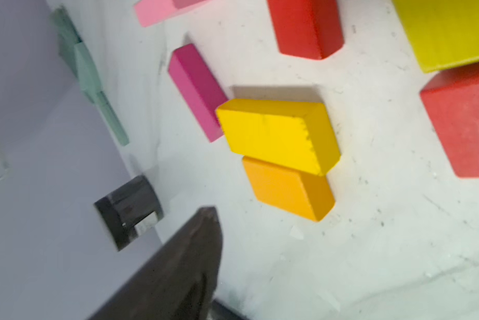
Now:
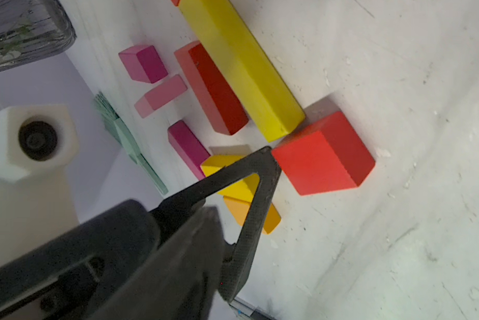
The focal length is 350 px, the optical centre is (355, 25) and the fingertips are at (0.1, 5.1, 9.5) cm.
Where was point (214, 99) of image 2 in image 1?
out of view
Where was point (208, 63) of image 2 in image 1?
out of view
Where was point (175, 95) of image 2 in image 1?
[200, 1]
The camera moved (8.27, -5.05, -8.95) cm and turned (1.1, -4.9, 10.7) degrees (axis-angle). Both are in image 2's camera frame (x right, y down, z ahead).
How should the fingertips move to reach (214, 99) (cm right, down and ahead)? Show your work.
Match in image 1: out of view, so can't triangulate
Depth ≈ 22.5 cm
Right of the camera ≈ -9.1 cm
Down from the camera ≈ 4.5 cm
From the fingertips = (right, down, depth) − fingertips = (-9.1, 4.5, 22.5) − (0.1, 5.1, 9.5) = (-9.2, -0.6, 13.0) cm
Is that point where the fingertips would close? no
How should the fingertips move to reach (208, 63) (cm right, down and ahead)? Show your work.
Match in image 1: out of view, so can't triangulate
Depth ≈ 22.3 cm
Right of the camera = (x − centre x) × depth ÷ focal length = (208 − 355) × 22.3 ÷ 350 = -9.4 cm
Down from the camera = (y − centre y) × depth ÷ focal length = (63 − 25) × 22.3 ÷ 350 = 2.4 cm
From the fingertips = (right, down, depth) − fingertips = (-9.4, 2.4, 22.3) − (0.1, 5.1, 9.5) = (-9.5, -2.7, 12.8) cm
Is that point where the fingertips would close? no
